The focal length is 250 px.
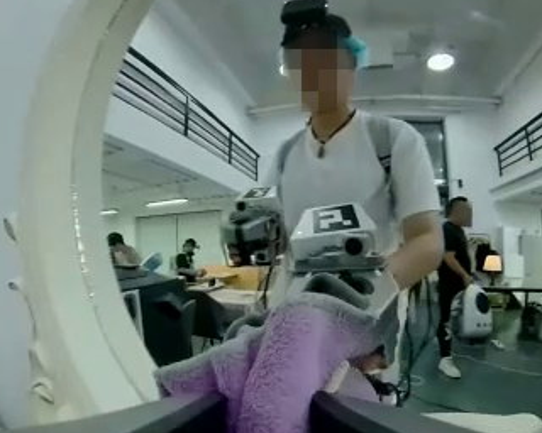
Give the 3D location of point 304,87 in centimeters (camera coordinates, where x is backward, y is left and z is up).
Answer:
(-59.6, -7.6, 30.9)

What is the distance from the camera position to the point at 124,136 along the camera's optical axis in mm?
2772

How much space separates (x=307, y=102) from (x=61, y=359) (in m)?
0.65

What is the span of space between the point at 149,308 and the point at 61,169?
75.9cm

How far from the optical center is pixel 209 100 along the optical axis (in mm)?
4407

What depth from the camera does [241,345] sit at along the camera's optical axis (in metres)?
0.10

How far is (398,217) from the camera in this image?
1.855 feet

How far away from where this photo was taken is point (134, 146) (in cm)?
294.1

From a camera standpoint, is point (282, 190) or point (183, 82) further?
point (183, 82)

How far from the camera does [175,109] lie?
364.8cm

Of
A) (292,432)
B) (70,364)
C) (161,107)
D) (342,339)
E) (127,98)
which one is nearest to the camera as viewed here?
(292,432)

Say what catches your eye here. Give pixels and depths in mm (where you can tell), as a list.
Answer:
- mirror (407,102)
- purple cloth (282,422): 78 mm

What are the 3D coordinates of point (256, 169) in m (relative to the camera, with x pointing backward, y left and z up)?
(-6.036, 0.332, 1.086)

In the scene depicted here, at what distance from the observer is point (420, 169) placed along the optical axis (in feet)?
1.78

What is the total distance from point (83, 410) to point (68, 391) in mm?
22

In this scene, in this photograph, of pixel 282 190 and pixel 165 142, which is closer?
pixel 282 190

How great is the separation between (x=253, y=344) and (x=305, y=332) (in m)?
0.02

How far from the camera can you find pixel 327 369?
0.10m
